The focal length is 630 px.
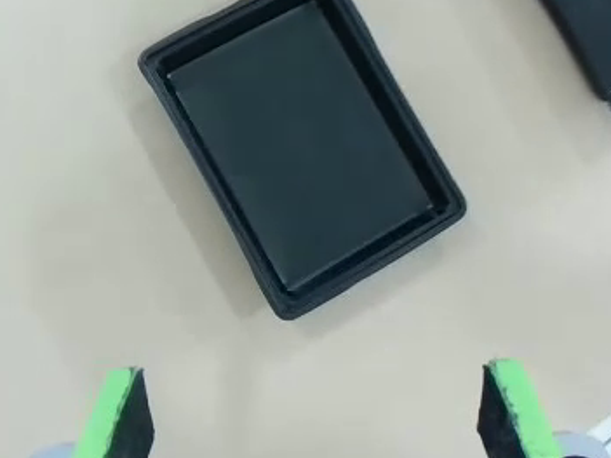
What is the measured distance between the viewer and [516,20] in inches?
16.76

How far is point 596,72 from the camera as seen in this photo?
0.404m

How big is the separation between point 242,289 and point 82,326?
0.363 feet

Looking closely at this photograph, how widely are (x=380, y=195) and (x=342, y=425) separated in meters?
0.159

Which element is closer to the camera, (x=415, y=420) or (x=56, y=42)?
(x=56, y=42)

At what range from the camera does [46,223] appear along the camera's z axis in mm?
394

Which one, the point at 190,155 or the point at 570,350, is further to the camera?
the point at 570,350

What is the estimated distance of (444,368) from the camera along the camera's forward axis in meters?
0.423

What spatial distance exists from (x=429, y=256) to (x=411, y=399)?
0.100m

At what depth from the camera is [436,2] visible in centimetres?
41.9

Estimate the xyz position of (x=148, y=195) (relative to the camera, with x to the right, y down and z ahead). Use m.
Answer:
(-0.102, -0.021, 0.401)

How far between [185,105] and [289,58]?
7.6cm

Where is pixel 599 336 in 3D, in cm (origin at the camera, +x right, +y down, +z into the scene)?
(22.2, 8.5, 43.6)

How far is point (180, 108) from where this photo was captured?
1.270ft

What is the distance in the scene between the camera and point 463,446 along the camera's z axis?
1.397ft

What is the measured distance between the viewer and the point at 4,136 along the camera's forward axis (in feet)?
1.278

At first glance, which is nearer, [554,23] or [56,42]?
[56,42]

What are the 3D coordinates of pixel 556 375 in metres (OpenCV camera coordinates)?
(0.185, 0.111, 0.432)

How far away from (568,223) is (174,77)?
11.68 inches

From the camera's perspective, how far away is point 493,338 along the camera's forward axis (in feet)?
1.400

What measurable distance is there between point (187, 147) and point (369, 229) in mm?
132
